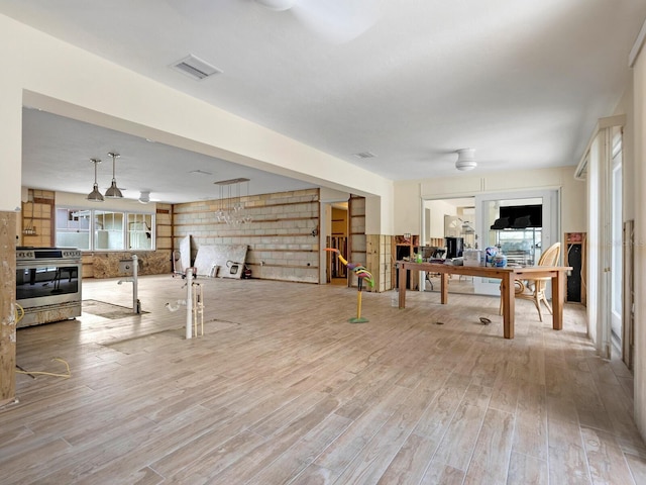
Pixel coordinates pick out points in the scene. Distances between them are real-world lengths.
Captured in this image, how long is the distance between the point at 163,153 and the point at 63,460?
194 inches

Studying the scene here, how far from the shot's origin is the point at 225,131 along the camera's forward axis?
3.87 m

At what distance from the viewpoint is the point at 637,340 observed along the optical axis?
2.02 meters

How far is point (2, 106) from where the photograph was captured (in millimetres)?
2246

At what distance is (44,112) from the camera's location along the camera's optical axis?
394 cm

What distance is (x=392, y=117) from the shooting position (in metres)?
4.05

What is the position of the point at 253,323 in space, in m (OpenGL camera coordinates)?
(-0.96, -1.13, -4.65)

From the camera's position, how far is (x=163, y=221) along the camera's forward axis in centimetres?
1274

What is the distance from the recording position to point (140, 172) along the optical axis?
23.4ft

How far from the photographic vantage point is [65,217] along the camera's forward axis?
10.3m

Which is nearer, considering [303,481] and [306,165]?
[303,481]

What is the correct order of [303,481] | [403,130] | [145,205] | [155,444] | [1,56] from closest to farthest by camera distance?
[303,481]
[155,444]
[1,56]
[403,130]
[145,205]

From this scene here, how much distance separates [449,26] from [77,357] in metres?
4.35

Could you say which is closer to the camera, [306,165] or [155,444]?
[155,444]

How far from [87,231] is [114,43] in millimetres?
10249

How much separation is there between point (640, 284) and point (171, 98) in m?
4.03

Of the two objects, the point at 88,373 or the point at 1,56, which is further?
the point at 88,373

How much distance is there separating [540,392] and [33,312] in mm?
5864

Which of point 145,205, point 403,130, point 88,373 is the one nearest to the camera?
point 88,373

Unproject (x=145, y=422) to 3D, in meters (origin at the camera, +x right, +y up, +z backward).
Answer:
(-1.11, -1.13, -2.08)

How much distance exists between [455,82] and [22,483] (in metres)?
4.08

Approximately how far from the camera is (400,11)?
218 cm

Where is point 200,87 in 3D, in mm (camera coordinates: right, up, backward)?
(-1205, 1523, -3273)
